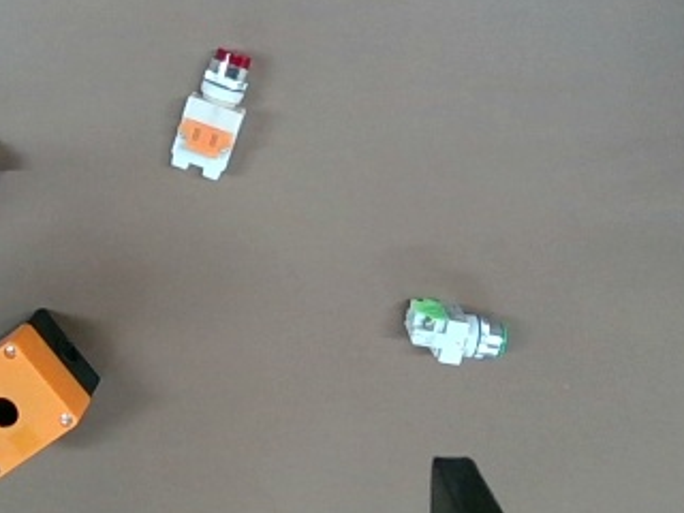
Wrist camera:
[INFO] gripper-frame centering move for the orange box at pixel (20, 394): 13.6 centimetres left; 11.8 centimetres down
